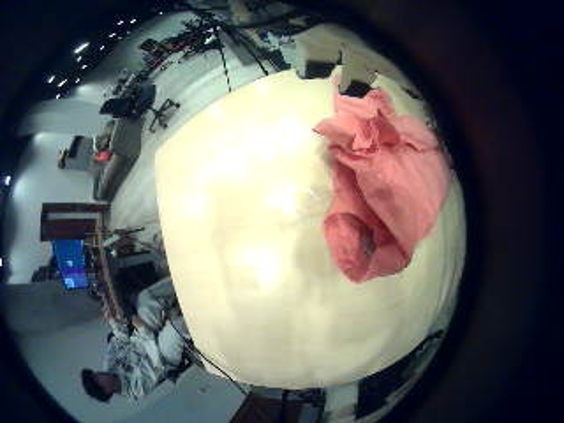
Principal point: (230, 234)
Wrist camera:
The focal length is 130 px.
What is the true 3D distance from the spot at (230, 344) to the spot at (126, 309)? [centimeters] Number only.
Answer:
165.6
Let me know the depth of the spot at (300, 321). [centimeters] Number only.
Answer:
18.5
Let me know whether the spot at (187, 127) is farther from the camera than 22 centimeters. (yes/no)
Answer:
Yes.
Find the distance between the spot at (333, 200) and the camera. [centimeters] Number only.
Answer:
14.2
